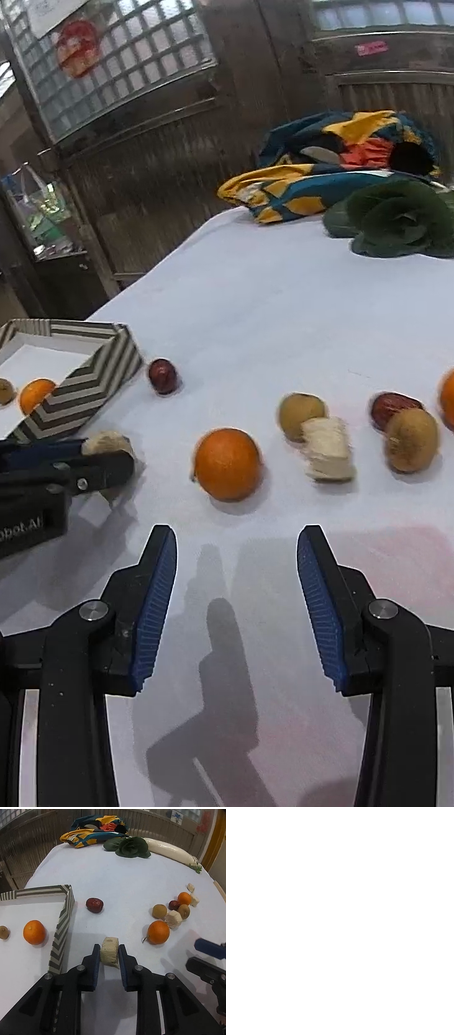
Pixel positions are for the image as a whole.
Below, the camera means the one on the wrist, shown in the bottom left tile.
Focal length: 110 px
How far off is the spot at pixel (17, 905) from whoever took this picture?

About 15.6 centimetres

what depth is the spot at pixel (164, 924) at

About 12.9 centimetres

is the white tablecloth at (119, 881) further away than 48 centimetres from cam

Nope

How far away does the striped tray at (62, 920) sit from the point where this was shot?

About 11.9 centimetres

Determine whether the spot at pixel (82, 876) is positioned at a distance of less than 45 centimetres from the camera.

Yep

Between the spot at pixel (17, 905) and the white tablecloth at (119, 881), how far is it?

About 22.7 centimetres

